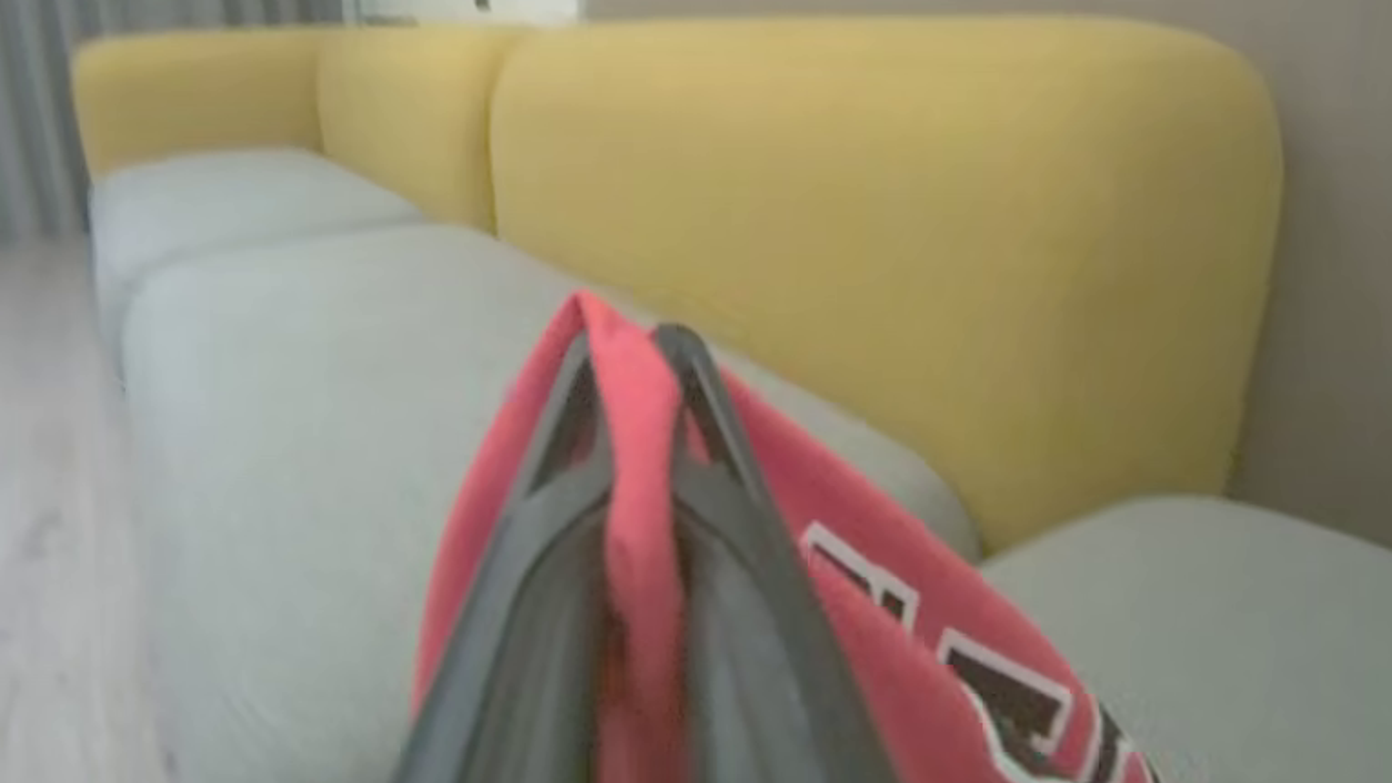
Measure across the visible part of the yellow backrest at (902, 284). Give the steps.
True size ≈ 75.8 cm
Edge pixels: (601, 284), (1265, 284)
Apparent size = 1265 − 601 = 664 px
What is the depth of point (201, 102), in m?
2.403
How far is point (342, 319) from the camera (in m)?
1.009
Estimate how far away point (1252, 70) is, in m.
0.757
